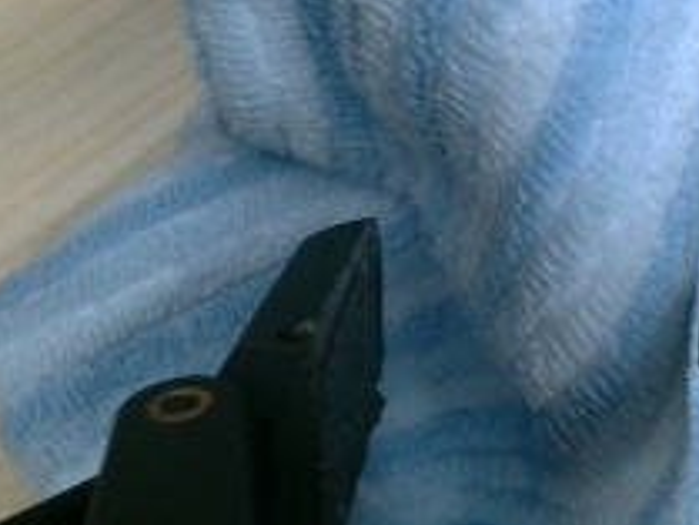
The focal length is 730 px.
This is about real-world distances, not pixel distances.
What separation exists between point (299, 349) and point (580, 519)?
0.127ft

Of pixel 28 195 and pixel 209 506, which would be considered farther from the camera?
pixel 28 195

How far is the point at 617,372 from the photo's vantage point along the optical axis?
2.88 inches

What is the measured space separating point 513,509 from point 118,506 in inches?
1.95

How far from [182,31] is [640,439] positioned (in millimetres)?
131

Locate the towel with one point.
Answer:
[526, 81]

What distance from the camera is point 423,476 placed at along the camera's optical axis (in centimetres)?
9.9

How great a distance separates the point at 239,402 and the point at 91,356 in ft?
0.12

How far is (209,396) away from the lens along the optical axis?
0.07 metres

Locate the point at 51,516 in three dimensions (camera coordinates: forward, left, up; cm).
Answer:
(6.9, 2.5, -2.2)

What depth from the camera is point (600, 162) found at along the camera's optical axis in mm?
78

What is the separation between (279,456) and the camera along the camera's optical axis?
7.3cm

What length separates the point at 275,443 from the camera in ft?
0.24

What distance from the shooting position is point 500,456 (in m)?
0.09

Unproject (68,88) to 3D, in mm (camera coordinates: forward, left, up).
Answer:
(161, 57, 36)

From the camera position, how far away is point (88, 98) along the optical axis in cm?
16.1
